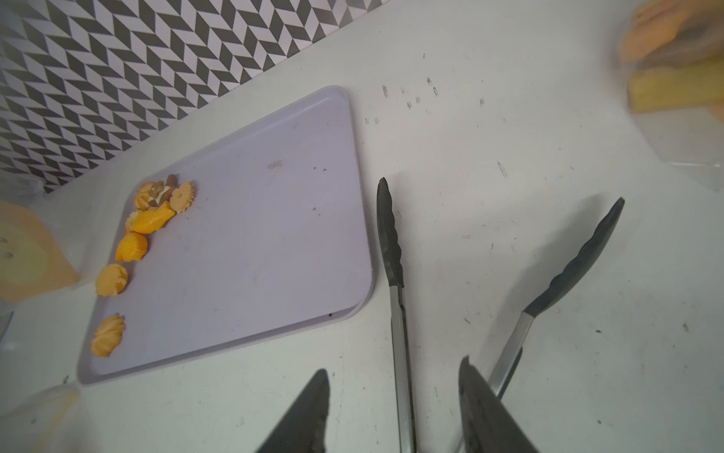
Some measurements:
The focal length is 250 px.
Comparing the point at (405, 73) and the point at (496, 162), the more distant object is the point at (405, 73).
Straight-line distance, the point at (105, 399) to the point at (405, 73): 47.5 cm.
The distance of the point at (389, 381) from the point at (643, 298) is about 17.1 cm.
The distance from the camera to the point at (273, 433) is 6.5 cm.
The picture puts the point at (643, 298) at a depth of 15.7 cm.
